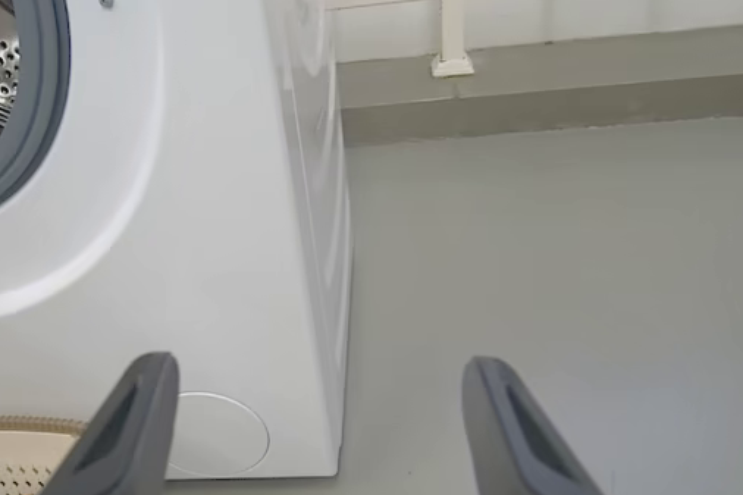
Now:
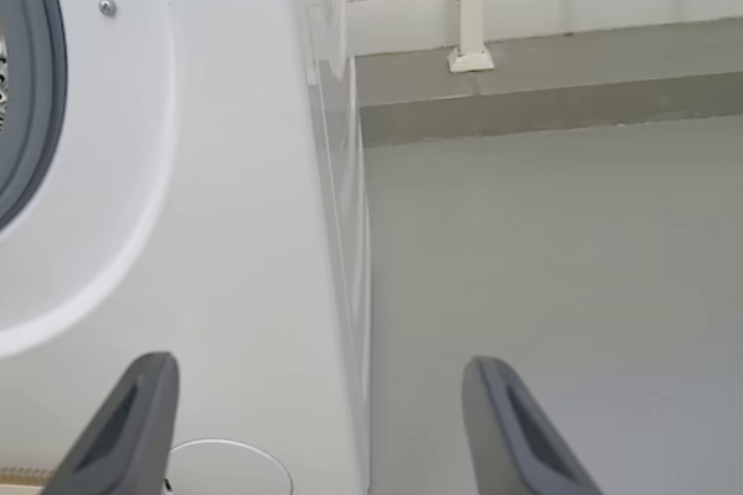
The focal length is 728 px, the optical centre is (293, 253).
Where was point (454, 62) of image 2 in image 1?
[436, 68]
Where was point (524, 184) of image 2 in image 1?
[500, 181]
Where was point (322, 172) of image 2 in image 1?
[290, 147]
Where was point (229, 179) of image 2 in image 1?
[209, 151]
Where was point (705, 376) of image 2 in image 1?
[655, 352]
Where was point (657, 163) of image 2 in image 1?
[625, 162]
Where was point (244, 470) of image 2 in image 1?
[224, 423]
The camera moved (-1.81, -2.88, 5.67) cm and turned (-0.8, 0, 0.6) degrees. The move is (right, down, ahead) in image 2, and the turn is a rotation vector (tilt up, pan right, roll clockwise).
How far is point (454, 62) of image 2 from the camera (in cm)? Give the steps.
Match in image 1: (436, 68)
Lens distortion: small
With the camera's turn undone = (436, 68) rotated by (0.8, 0, -0.6) degrees = (435, 56)
Parallax in x = 435 - 454 = -19 px
Pixels from centre = 435 - 293 = 142 px
Depth = (focal length * move right - pixels from centre * move ahead) / parallax = (728 * (-1.81) - 142 * 5.67) / (-19) = (-1317.68 - 805.14) / (-19) = -2122.82 / (-19) = 111.7 cm
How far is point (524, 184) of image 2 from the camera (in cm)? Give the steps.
Match in image 1: (500, 181)
Lens distortion: small
With the camera's turn undone = (500, 181) rotated by (0.8, 0, -0.6) degrees = (499, 169)
Parallax in x = 499 - 524 = -25 px
Pixels from centre = 499 - 293 = 206 px
Depth = (focal length * move right - pixels from centre * move ahead) / parallax = (728 * (-1.81) - 206 * 5.67) / (-25) = (-1317.68 - 1168.02) / (-25) = -2485.7 / (-25) = 99.4 cm
